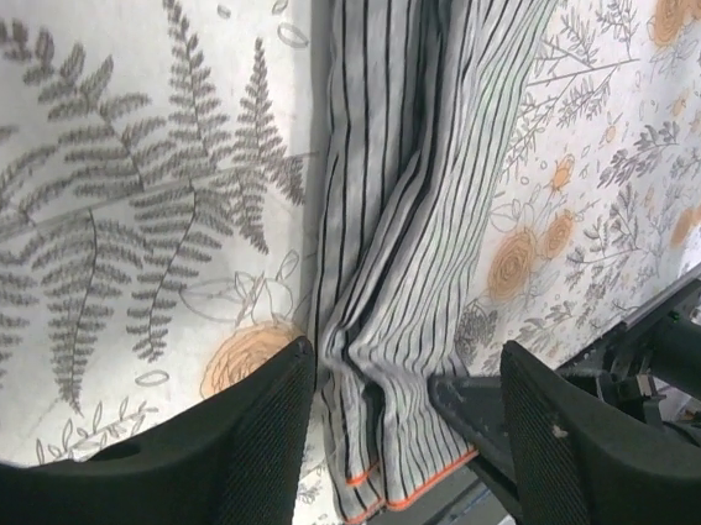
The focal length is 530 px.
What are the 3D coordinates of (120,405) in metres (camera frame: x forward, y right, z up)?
(0.159, -0.065, -0.041)

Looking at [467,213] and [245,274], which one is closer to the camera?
[245,274]

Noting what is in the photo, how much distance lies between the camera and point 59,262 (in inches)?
5.33

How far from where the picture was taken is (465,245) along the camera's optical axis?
0.695ft

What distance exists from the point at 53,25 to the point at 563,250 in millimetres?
262

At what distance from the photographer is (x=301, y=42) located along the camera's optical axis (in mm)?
152

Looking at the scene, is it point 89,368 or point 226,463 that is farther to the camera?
point 89,368

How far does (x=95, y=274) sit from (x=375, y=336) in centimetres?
9.2

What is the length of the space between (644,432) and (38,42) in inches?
5.36

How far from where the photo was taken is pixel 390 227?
0.182 m

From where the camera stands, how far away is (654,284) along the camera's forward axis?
17.26 inches

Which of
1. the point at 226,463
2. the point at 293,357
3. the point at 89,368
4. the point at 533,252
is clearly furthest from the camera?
the point at 533,252

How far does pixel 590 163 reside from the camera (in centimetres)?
28.2

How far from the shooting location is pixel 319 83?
0.160 m

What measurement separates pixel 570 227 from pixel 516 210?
0.206 ft

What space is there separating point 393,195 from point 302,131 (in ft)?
0.122

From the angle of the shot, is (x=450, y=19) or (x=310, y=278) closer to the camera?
(x=450, y=19)

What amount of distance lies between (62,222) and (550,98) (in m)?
0.200

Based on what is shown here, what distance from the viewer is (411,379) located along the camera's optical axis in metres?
0.212

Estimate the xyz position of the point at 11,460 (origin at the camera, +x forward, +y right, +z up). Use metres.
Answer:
(0.146, -0.087, -0.051)

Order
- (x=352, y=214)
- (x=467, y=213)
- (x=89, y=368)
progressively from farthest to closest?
(x=467, y=213), (x=352, y=214), (x=89, y=368)

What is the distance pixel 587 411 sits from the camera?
8.8 centimetres

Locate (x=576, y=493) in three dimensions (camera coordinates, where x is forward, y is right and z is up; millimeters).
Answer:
(75, 34, -35)
